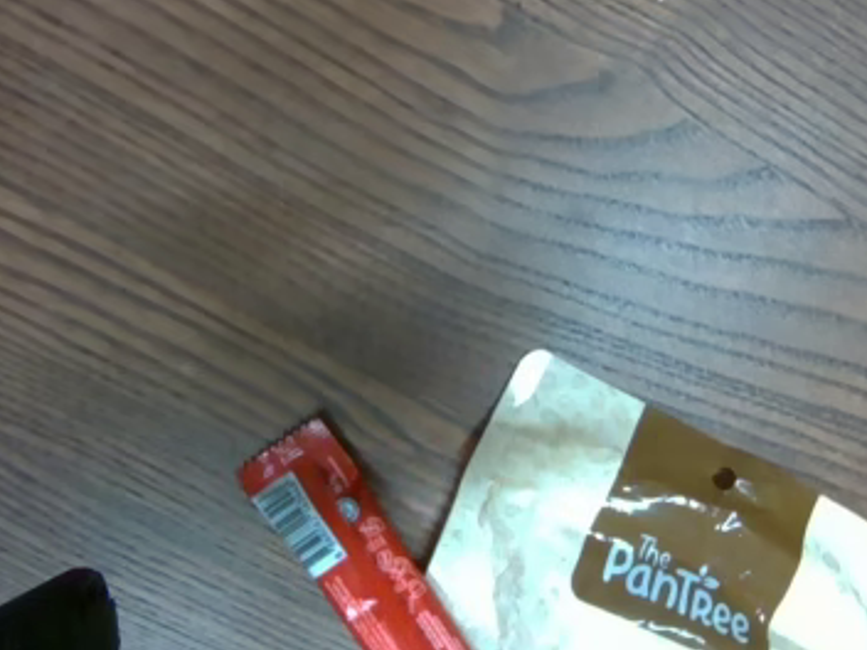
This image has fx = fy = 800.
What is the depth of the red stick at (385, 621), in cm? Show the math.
True size ≈ 2.8 cm
Edge pixels: (358, 641), (429, 591)
Apparent size = √((429 - 358)² + (641 - 591)²) = 87 px
Distance from the camera = focal length · true size / apparent size = 800 · 2.8 / 87 = 25.7 cm
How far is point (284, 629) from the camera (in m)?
0.266
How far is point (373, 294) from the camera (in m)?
0.254
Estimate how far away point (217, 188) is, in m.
0.245
